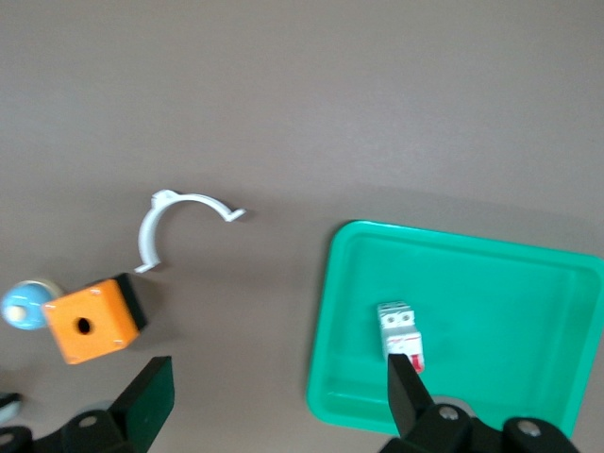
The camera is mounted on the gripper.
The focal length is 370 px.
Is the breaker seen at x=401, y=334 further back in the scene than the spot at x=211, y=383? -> nope
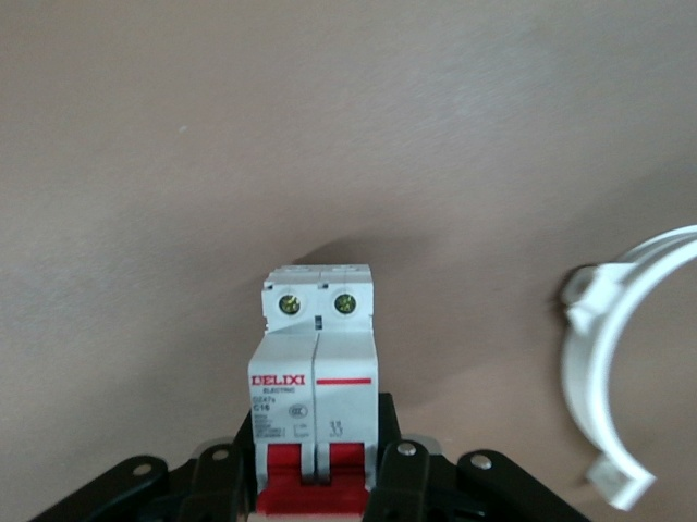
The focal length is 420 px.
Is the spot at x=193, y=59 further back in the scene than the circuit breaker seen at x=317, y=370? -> yep
